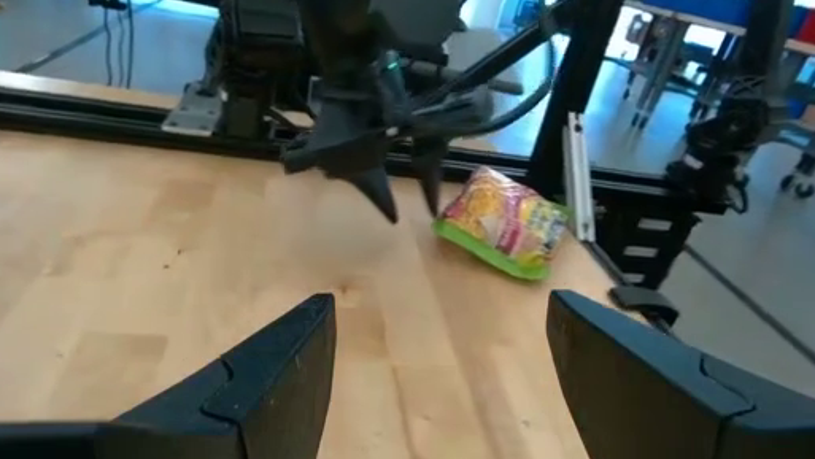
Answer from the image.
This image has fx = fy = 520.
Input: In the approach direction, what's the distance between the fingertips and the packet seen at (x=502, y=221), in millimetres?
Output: About 338 millimetres, forward only.
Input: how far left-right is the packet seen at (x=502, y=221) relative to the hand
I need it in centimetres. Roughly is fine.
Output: 9 centimetres right to line up with the packet seen at (x=502, y=221).
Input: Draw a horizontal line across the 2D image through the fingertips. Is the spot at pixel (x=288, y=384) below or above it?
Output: The spot at pixel (x=288, y=384) appears below the fingertips in the 2D image.
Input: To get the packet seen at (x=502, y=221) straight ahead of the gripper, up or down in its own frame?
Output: In the gripper's frame, the vertical direction toward the packet seen at (x=502, y=221) is down.
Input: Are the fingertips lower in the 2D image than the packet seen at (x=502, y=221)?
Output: Yes.
